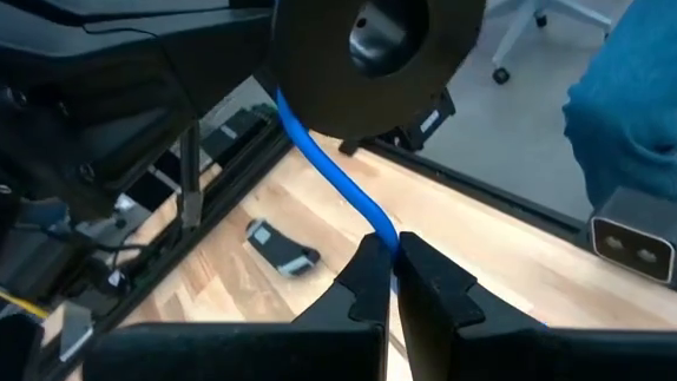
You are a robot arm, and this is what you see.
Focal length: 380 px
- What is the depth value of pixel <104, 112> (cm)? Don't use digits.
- Eleven centimetres.
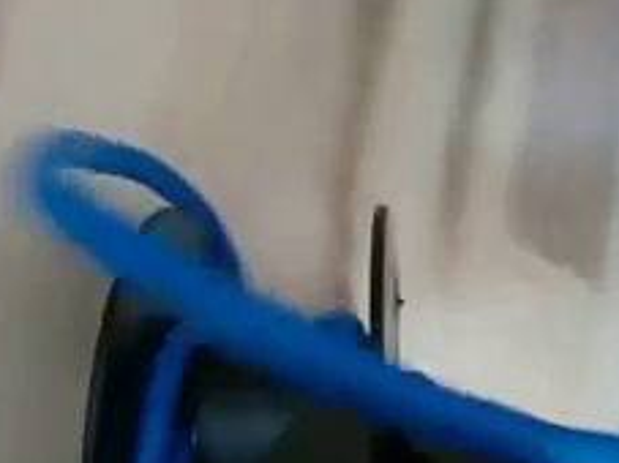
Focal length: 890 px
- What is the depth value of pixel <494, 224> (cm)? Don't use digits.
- Twenty-three centimetres.
